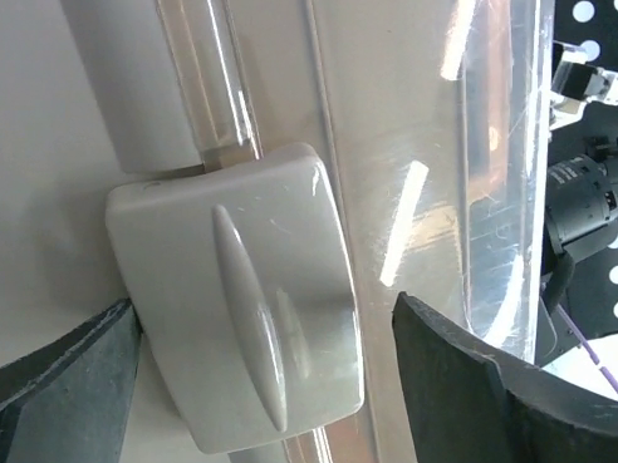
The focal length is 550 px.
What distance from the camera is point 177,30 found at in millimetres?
119

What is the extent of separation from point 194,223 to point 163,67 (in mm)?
36

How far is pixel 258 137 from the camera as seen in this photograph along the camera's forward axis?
13.4 centimetres

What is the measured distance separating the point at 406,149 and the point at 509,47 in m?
0.036

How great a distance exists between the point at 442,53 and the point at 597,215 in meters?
0.325

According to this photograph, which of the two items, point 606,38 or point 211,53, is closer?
point 211,53

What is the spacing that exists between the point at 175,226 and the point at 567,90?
341 mm

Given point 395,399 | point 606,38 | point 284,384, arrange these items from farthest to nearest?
point 606,38, point 395,399, point 284,384

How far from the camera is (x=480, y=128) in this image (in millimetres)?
151

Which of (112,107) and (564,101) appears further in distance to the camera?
(564,101)

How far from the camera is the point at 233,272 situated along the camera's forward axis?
0.423 feet

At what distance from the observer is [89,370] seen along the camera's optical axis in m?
0.103

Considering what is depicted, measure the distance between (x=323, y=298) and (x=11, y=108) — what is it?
85mm

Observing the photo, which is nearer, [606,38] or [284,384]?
[284,384]

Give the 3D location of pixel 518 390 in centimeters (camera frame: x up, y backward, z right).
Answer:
(-2.5, -8.5, 3.2)

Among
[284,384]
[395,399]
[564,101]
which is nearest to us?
[284,384]

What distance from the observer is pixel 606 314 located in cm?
66.0

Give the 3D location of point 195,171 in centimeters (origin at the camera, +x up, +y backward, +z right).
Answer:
(1.5, -13.1, -2.8)

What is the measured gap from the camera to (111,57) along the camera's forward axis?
0.117 metres

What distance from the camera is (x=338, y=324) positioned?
0.143 m

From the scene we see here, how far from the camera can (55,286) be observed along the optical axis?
13.6 cm

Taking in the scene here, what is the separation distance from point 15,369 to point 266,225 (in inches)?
2.39

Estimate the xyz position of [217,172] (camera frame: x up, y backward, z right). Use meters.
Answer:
(0.014, -0.127, -0.022)
